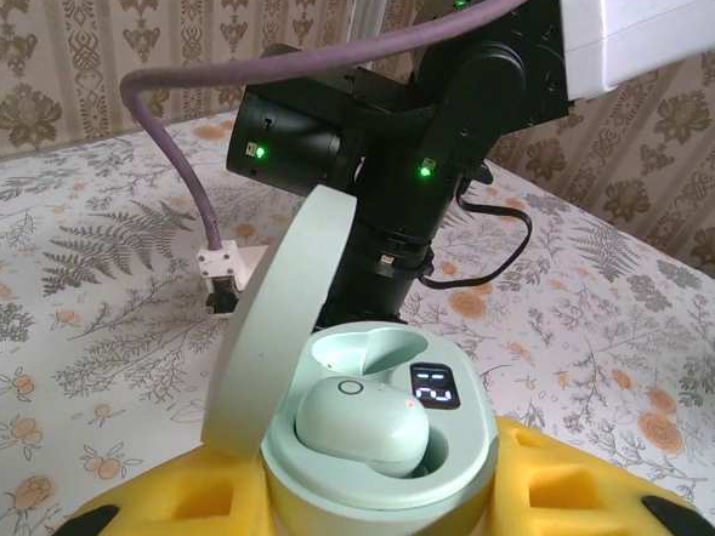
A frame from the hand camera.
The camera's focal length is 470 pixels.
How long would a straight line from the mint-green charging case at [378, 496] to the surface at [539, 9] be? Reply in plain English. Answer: The distance of the mint-green charging case at [378, 496] from the surface at [539, 9] is about 20.1 centimeters.
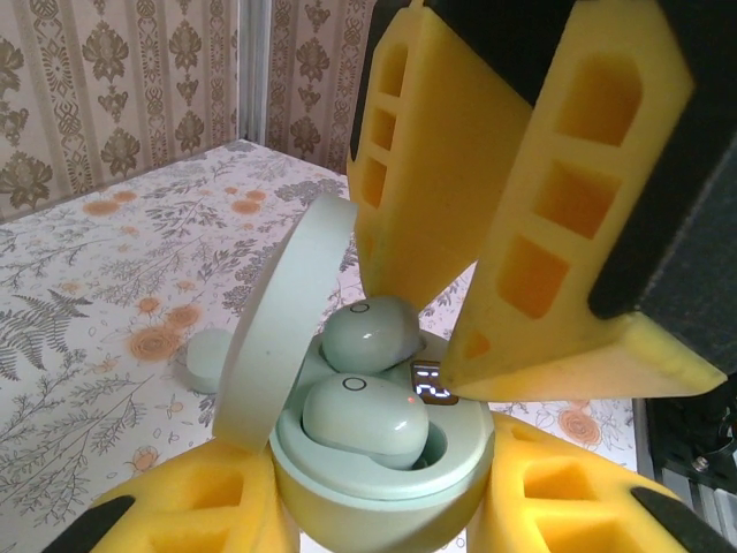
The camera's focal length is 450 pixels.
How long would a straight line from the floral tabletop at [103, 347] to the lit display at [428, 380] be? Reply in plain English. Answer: The distance of the floral tabletop at [103, 347] from the lit display at [428, 380] is about 39.7 centimeters.
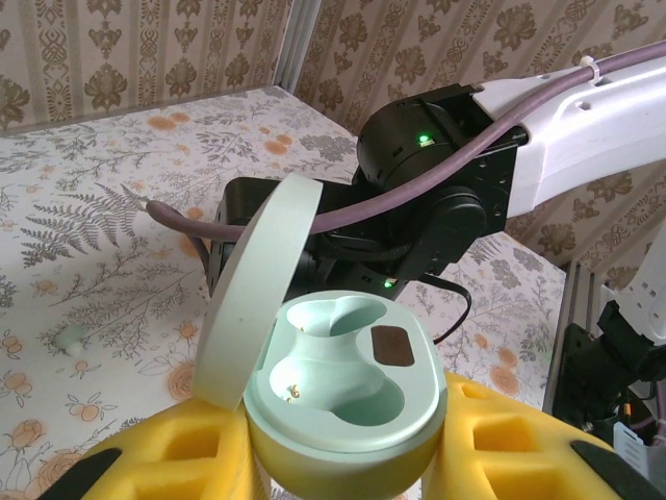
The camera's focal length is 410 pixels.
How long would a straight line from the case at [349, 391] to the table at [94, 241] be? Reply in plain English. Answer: The distance of the case at [349, 391] from the table at [94, 241] is about 43.3 centimeters.
